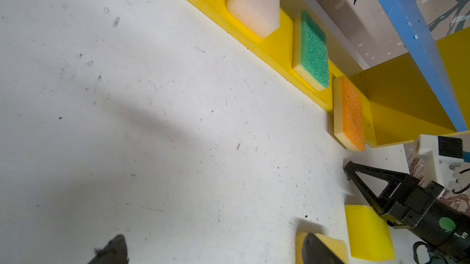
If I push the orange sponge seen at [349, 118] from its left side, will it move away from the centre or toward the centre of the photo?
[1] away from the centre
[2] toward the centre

1

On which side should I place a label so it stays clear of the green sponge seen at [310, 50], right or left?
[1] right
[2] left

2

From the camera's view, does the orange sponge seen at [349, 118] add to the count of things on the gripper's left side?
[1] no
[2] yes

1

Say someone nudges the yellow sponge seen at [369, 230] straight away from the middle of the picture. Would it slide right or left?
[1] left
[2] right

2

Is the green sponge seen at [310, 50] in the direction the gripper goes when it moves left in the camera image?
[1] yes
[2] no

2

